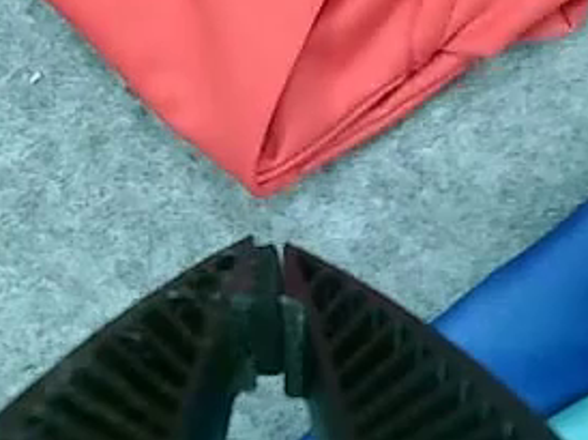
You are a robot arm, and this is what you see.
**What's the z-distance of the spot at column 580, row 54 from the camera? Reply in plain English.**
Its depth is about 232 millimeters.

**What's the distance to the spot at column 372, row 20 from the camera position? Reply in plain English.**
218 millimeters from the camera.

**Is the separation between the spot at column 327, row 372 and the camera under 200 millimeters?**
yes

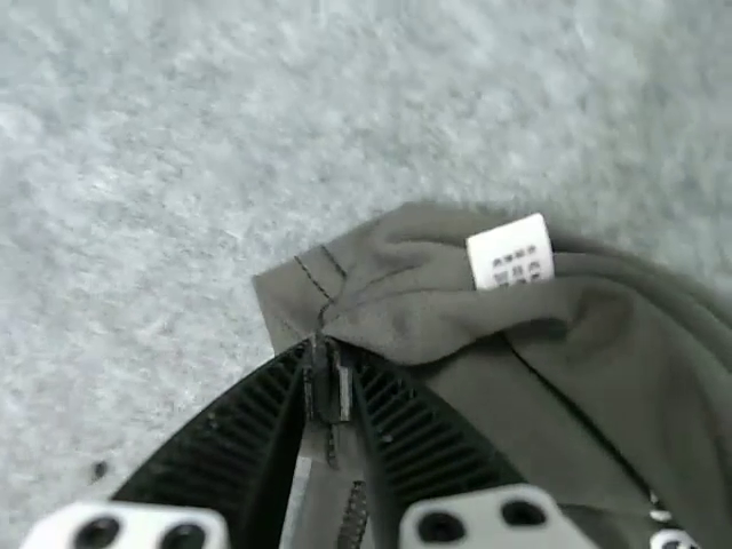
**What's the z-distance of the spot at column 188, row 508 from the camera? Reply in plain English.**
Its depth is about 78 millimeters.

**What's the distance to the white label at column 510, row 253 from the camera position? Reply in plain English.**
121 millimeters from the camera.

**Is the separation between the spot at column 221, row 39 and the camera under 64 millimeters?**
no

